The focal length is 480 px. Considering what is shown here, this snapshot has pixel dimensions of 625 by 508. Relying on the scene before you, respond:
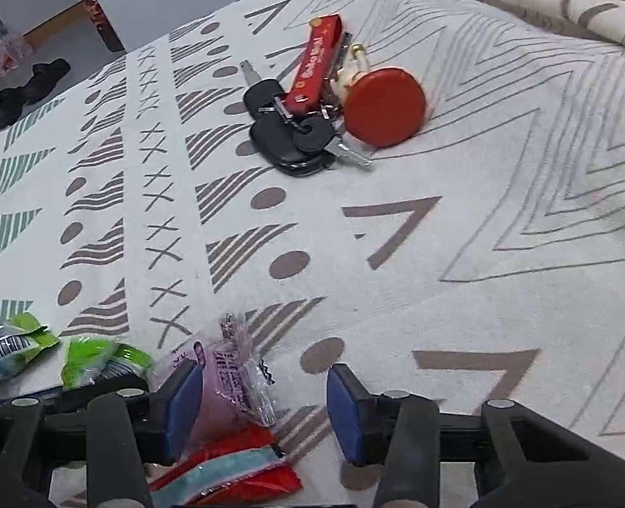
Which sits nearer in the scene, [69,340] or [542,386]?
[542,386]

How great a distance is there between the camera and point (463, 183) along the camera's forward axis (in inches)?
8.20

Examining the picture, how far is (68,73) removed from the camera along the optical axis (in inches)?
65.30

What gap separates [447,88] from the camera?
0.233 m

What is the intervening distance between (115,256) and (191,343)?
3.87 inches

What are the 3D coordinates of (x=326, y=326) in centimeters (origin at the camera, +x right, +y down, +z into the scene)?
(0.6, 2.8, 18.7)

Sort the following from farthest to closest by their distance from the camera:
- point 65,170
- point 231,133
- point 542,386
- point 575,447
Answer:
point 65,170 → point 231,133 → point 542,386 → point 575,447

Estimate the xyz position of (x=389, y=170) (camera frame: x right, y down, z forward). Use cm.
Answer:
(3.8, -4.0, 23.1)

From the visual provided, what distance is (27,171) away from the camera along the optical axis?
35.2cm

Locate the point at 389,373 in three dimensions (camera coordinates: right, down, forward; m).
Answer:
(0.028, 0.042, 0.168)

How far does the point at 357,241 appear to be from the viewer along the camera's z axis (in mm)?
209

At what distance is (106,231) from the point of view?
264mm

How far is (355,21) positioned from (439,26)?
7.6cm

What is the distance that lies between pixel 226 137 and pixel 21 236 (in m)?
0.164

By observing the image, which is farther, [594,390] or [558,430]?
[594,390]

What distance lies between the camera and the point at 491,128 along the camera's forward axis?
209 mm

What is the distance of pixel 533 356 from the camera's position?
0.508 feet

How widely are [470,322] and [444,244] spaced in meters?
0.038

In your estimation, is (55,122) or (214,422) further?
(55,122)

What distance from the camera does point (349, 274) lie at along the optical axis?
19.9 cm

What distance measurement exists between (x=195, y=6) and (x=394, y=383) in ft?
4.455

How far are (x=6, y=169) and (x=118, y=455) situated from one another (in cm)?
40.7

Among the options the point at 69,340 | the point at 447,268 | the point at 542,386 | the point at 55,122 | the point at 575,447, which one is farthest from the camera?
the point at 55,122
